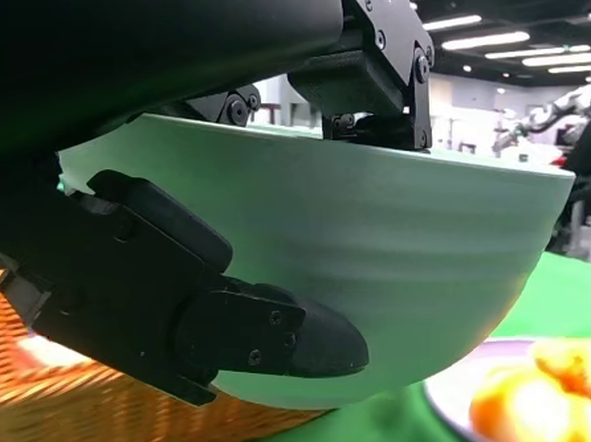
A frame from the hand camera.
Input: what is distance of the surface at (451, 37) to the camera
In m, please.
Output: About 5.676 metres.
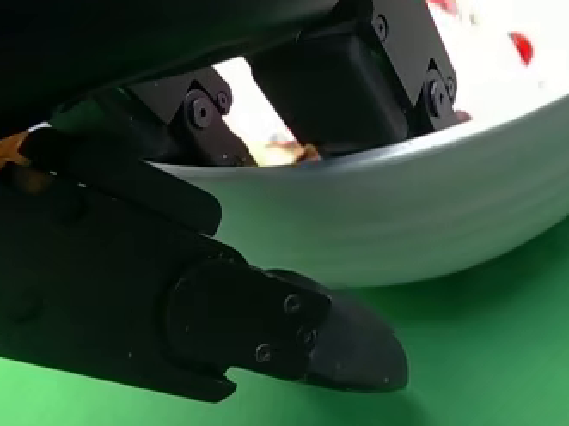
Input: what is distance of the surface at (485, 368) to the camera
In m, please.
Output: About 0.182 metres.
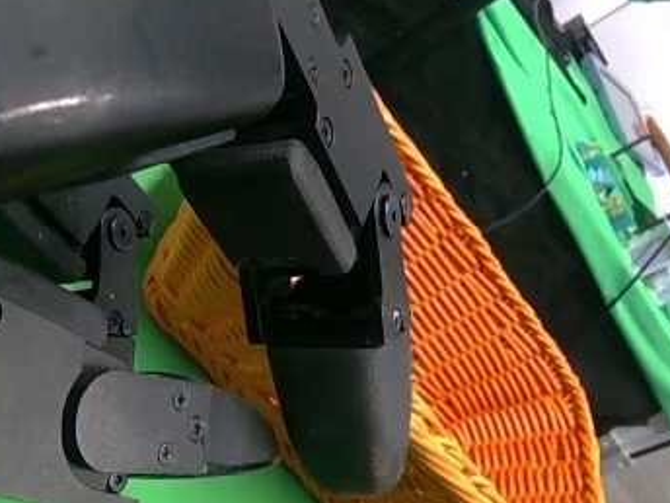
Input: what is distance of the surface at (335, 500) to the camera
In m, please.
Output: About 0.340 metres.
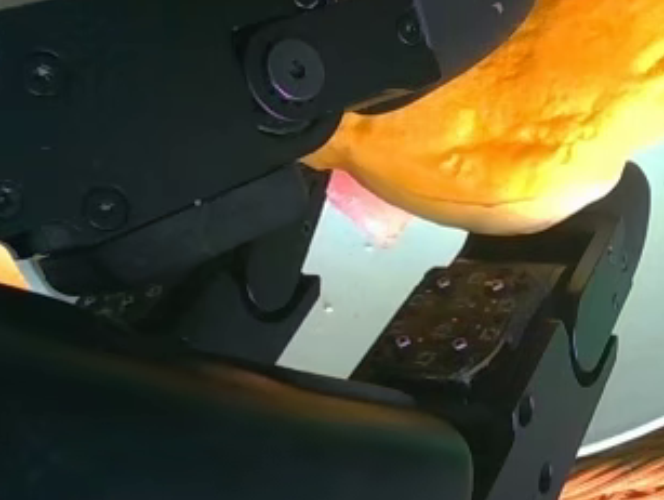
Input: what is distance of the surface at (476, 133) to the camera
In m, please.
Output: About 0.106 metres.
